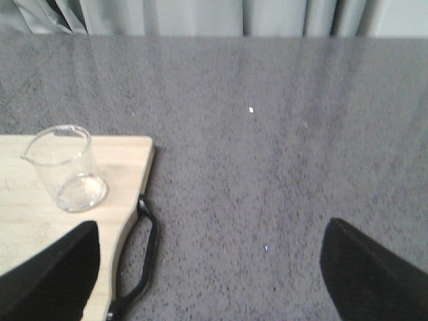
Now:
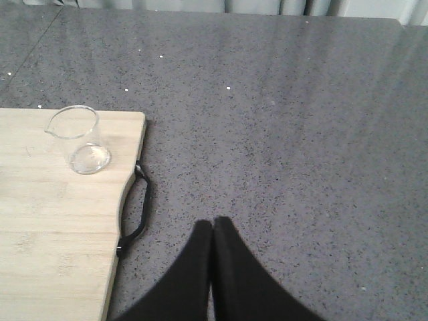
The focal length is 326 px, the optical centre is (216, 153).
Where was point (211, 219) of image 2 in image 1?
[237, 272]
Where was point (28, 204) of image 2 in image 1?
out of view
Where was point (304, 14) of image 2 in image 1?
[331, 33]
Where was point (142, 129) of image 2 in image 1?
[148, 156]
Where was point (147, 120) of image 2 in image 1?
[155, 146]
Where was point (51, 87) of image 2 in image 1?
[48, 113]
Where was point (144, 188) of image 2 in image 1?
[148, 230]
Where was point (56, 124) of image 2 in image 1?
[37, 148]
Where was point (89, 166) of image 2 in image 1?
[79, 202]
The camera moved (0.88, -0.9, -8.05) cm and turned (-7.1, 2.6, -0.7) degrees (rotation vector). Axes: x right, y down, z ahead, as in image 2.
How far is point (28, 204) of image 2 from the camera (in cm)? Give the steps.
Same point in image 1: out of view, so can't triangulate
Estimated depth: about 33.2 cm
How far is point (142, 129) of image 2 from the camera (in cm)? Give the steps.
Same point in image 1: (148, 156)
Lens distortion: small
With the camera's turn undone = (148, 156) rotated by (7.1, -2.6, 0.7) degrees = (132, 114)
Shift in y = 114 - 129 = -15 px
Pixels from centre = 114 - 153 = -39 px
Depth = (focal length * move down - pixels from centre * move ahead) / shift = (326 * (-0.9) - (-39) * (-8.05)) / (-15) = (-293.4 - 313.95) / (-15) = -607.35 / (-15) = 40.5 cm
